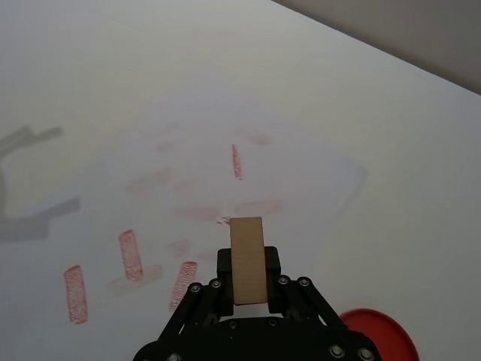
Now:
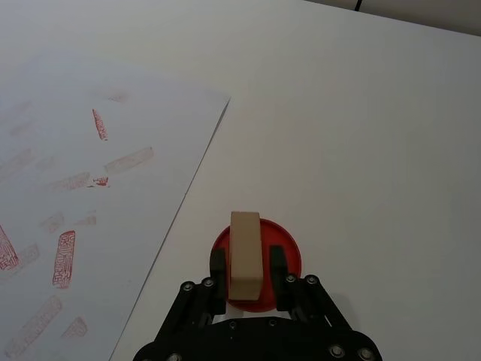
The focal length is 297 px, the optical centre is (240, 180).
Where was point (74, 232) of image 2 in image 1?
[195, 264]
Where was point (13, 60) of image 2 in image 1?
[170, 79]
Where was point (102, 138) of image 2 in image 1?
[237, 176]
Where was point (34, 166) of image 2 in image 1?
[171, 187]
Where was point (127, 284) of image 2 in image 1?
hidden
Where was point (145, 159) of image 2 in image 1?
[274, 210]
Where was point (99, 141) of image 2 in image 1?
[233, 179]
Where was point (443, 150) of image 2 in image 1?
out of view
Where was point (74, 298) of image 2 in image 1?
hidden
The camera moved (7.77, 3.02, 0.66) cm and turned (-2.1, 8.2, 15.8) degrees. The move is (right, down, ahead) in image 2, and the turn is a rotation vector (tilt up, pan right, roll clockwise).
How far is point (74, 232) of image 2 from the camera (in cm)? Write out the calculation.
In image 1: (195, 264)
Lens distortion: small
With the camera's turn undone = (195, 264) rotated by (2.1, -8.2, -15.8) degrees = (175, 270)
Shift in x = 175 - 74 = 101 px
Pixels from centre = 175 - 240 = -65 px
Depth = (focal length * move right - pixels from centre * move ahead) / shift = (297 * 7.77 - (-65) * 0.66) / 101 = (2307.69 - (-42.9)) / 101 = 2350.59 / 101 = 23.3 cm
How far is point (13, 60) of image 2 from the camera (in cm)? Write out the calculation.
In image 1: (170, 79)
Lens distortion: small
With the camera's turn undone = (170, 79) rotated by (2.1, -8.2, -15.8) degrees = (94, 92)
Shift in x = 94 - 13 = 81 px
Pixels from centre = 94 - 240 = -146 px
Depth = (focal length * move right - pixels from centre * move ahead) / shift = (297 * 7.77 - (-146) * 0.66) / 81 = (2307.69 - (-96.36)) / 81 = 2404.05 / 81 = 29.7 cm
